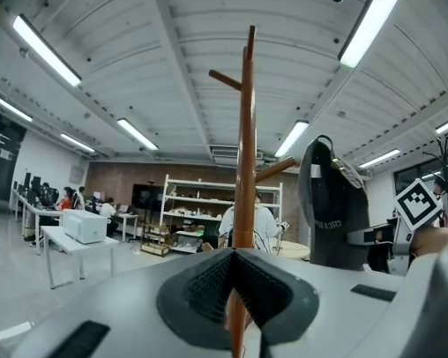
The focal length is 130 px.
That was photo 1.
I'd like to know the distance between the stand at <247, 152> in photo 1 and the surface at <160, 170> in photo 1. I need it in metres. Approx. 4.25 m
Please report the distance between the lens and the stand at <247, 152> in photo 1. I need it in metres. Approx. 0.21 m
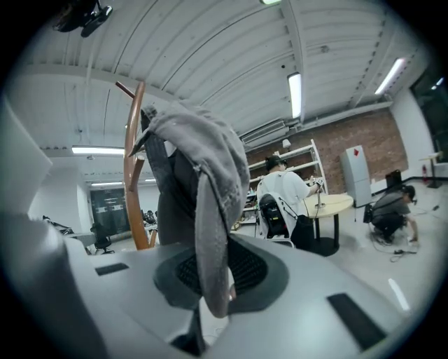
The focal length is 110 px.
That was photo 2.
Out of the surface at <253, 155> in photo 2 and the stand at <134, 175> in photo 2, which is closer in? The stand at <134, 175> in photo 2
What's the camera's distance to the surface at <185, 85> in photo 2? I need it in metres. Approx. 1.17 m
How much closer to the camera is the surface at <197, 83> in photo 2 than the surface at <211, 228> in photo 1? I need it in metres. 1.55 m
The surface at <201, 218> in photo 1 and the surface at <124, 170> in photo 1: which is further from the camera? The surface at <124, 170> in photo 1
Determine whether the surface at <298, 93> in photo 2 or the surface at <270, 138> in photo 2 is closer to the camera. The surface at <298, 93> in photo 2
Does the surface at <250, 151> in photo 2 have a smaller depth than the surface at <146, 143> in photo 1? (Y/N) N
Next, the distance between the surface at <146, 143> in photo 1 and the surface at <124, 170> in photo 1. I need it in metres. Approx. 2.34 m
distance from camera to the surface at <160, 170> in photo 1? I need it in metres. Approx. 3.95 m
